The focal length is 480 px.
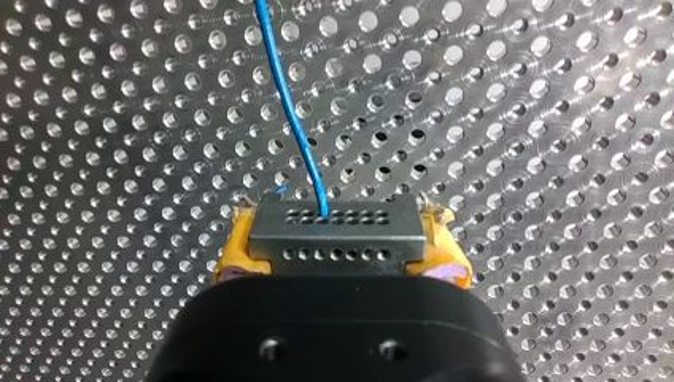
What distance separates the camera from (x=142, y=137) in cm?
28.5

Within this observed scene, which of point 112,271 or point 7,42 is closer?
point 7,42

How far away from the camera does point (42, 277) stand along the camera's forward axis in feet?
1.152

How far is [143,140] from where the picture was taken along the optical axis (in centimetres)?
28.6

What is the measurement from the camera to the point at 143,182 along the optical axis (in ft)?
0.978

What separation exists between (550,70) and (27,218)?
338 millimetres

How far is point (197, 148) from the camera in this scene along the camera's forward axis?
0.923ft

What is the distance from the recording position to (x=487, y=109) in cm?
24.3

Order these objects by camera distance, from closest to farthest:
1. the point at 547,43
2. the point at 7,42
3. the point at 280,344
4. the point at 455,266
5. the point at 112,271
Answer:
the point at 280,344, the point at 455,266, the point at 547,43, the point at 7,42, the point at 112,271

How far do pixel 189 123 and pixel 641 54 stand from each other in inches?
9.14

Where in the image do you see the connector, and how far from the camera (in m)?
[336, 228], 0.120 m

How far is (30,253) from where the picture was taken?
34.3 centimetres

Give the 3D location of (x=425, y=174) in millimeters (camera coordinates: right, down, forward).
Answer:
(48, -17, 265)

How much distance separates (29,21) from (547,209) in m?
0.304

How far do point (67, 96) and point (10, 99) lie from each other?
40 mm

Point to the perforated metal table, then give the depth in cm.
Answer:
[557,159], 24.8 cm

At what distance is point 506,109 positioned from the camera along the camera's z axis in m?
0.241

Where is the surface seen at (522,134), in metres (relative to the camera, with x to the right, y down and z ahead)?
(0.094, -0.036, 0.245)

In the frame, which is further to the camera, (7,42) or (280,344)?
(7,42)
